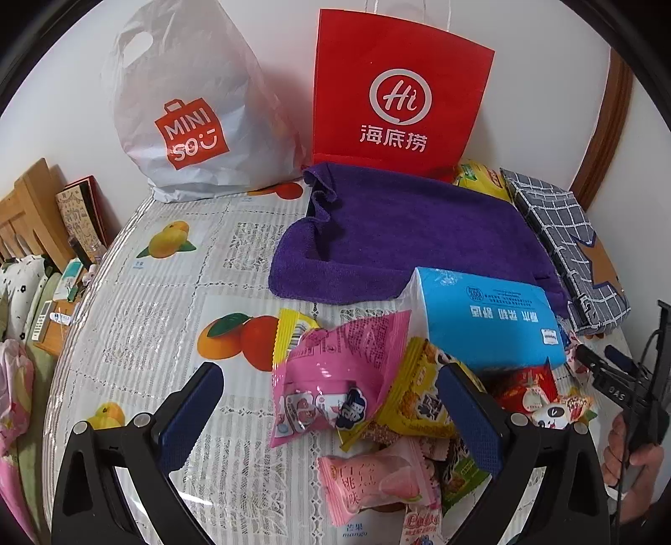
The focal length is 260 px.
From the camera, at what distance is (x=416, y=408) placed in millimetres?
135

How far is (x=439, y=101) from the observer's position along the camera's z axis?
0.25 meters

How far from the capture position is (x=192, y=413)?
7.6 cm

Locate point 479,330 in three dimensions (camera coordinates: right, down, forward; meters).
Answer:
(0.108, 0.028, 0.164)

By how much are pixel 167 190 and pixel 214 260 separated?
0.18 meters

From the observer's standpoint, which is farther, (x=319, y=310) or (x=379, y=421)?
(x=319, y=310)

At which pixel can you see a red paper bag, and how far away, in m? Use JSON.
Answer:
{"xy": [399, 92], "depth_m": 0.251}

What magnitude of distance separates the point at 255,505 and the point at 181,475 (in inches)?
2.42

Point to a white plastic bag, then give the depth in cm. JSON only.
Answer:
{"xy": [188, 118], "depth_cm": 22.7}

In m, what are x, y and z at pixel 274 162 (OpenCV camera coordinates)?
(-0.080, -0.181, 0.323)

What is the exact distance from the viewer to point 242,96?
0.722 ft

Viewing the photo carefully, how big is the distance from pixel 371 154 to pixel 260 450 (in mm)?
375

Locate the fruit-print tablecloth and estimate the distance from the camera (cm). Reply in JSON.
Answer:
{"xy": [159, 326], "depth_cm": 20.7}

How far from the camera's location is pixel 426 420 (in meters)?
0.13

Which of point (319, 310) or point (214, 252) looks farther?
point (214, 252)

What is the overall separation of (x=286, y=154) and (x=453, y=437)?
1.249 ft

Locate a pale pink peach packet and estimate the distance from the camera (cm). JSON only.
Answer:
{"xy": [368, 477], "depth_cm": 12.8}

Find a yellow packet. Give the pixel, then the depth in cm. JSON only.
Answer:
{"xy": [419, 397], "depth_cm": 13.4}

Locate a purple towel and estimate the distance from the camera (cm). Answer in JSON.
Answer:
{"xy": [399, 235], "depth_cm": 30.4}

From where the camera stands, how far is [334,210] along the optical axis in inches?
12.61

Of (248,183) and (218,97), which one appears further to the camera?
(248,183)

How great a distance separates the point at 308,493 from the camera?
13.9 centimetres

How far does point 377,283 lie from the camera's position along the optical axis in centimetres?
22.4
